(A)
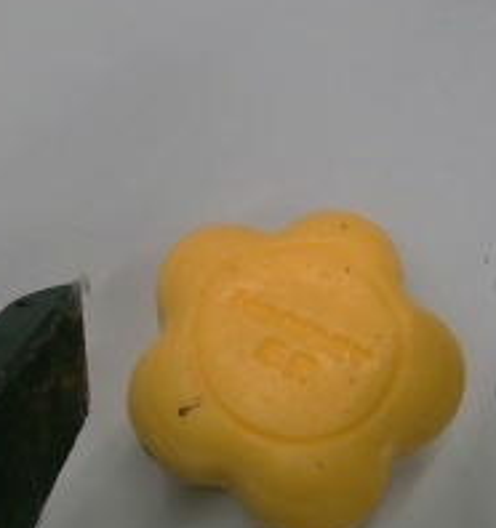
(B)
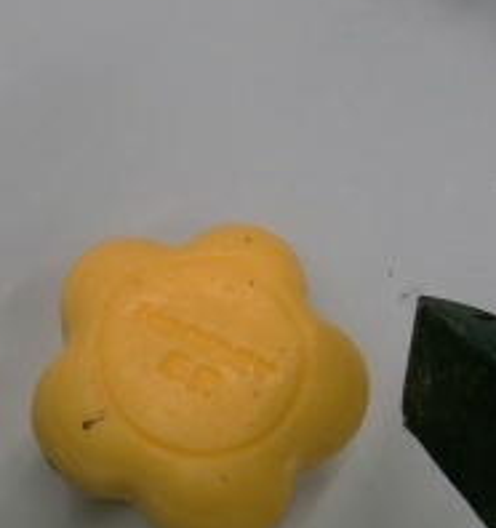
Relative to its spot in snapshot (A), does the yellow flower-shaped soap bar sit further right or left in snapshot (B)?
left

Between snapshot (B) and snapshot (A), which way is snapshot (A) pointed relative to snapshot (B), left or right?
left

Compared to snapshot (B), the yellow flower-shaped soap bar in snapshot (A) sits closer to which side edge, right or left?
right

